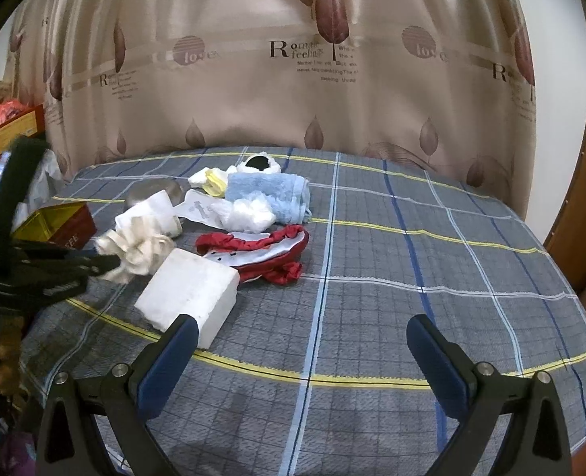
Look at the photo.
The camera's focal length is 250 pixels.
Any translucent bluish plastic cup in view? No
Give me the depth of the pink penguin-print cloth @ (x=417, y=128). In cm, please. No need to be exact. I can't spot any pink penguin-print cloth.
